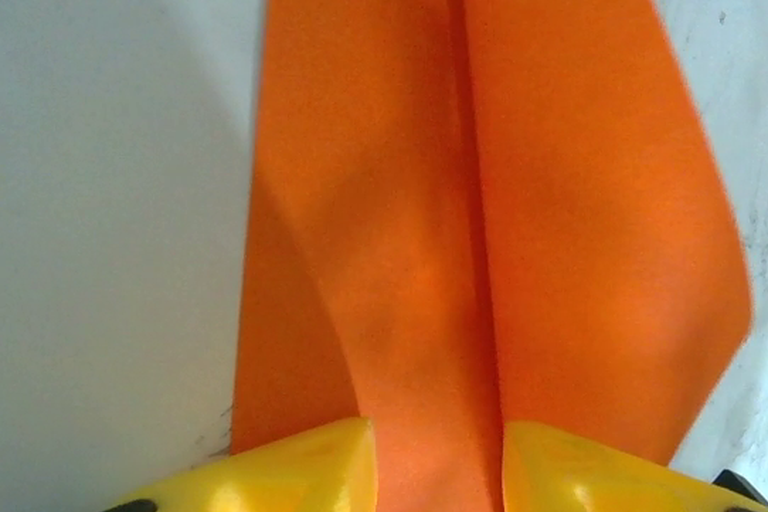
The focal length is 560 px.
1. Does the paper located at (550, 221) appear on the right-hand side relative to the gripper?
Yes.
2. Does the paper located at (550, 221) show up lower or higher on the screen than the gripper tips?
Higher.
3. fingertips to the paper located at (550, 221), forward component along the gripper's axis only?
20 mm forward.
